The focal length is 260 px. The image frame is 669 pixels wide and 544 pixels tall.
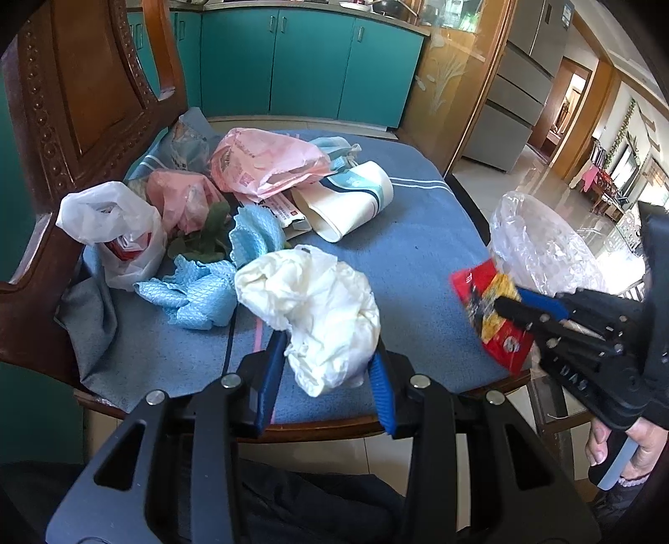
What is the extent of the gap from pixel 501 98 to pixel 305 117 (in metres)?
1.353

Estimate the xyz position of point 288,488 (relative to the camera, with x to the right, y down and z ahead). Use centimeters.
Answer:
(-4.6, 27.8, 23.5)

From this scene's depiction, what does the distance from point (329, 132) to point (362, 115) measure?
1337 mm

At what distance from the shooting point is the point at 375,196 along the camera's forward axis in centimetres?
22.5

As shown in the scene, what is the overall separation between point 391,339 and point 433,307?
53mm

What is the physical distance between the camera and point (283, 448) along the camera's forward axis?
44.9 cm

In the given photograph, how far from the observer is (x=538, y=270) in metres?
0.183

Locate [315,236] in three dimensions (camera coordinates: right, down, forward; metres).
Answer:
(-0.008, -0.030, 0.236)

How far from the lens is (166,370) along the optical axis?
0.143 metres

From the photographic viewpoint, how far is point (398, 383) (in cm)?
7.7

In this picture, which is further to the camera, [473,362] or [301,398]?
[473,362]

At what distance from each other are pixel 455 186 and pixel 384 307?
52.68 inches

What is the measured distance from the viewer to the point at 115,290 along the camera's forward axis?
17.0cm

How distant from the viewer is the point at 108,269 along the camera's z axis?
5.80 inches

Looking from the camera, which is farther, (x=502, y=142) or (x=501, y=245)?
(x=502, y=142)

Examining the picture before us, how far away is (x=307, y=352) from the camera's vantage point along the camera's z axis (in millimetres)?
95

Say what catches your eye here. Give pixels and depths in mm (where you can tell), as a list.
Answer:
- blue cushion (410, 250): 242 mm
- wrapper (488, 310): 161 mm
- white paper cup (346, 205): 221 mm
- grey fridge (523, 83)
- crumpled white plastic bag (313, 310): 101 mm

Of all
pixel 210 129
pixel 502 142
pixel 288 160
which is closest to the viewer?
pixel 288 160
